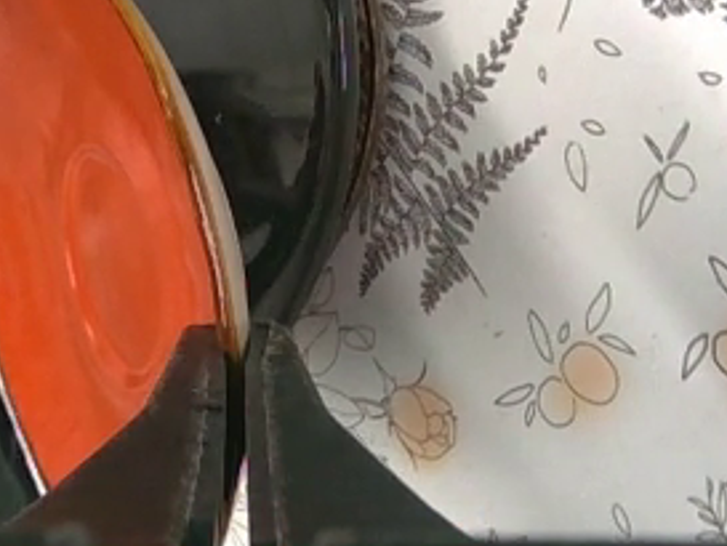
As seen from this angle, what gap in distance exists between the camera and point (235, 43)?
243 mm

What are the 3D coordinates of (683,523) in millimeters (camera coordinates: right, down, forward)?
(58, 46, 203)

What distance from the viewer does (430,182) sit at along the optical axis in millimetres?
237

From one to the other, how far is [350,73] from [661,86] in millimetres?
58

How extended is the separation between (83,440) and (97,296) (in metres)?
0.029

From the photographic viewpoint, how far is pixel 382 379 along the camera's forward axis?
24.8 cm

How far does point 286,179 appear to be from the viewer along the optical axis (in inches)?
8.85

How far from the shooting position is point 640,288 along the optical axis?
0.675ft

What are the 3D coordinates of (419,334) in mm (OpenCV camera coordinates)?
(12, 14, 241)

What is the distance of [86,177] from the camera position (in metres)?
0.172

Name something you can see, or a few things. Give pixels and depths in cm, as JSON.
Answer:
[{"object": "dark dish", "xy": [238, 17], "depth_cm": 24.1}, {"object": "red dish", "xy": [78, 214], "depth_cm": 17.7}]

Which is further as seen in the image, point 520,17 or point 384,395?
point 384,395

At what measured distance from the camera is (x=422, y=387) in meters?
0.241

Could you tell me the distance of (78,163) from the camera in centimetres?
17.3

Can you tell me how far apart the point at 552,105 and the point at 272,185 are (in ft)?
0.201

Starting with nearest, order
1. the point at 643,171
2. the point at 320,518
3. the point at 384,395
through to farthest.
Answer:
the point at 320,518 < the point at 643,171 < the point at 384,395

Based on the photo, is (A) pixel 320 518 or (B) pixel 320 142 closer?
(A) pixel 320 518
